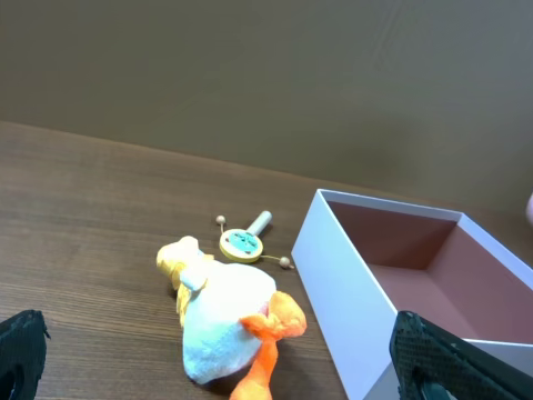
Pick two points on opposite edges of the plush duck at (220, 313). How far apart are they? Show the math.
Physical size ≈ 8.9 cm
Edge pixels: (189, 375), (245, 264)
Apparent size = √((245 − 189)² + (375 − 264)²) = 124 px
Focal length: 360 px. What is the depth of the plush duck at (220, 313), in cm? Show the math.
Distance = focal length × physical size / apparent size = 360 × 8.9 / 124 = 25.8 cm
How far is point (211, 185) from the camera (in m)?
0.54
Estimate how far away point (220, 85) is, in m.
0.56
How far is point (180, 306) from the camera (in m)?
0.29
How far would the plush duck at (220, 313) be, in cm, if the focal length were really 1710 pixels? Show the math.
Distance = focal length × physical size / apparent size = 1710 × 8.9 / 124 = 122.7 cm
